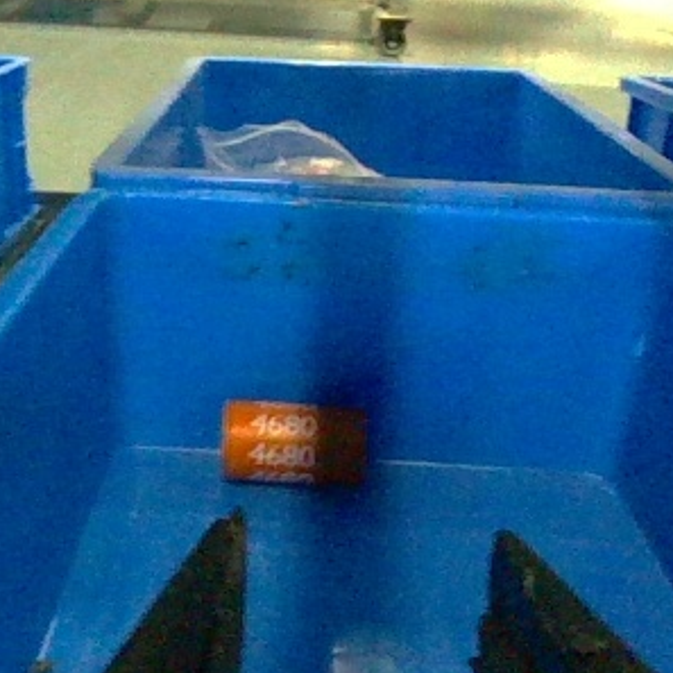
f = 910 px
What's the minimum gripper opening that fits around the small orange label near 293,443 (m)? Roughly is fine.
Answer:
Something like 0.04 metres.
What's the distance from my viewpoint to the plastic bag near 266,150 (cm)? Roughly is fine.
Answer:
Looks like 74 centimetres.
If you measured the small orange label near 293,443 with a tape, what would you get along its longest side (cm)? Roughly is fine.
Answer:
About 8 centimetres.
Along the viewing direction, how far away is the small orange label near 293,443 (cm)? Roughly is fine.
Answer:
Somewhere near 50 centimetres.
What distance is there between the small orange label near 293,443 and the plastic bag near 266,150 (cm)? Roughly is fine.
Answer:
Close to 32 centimetres.
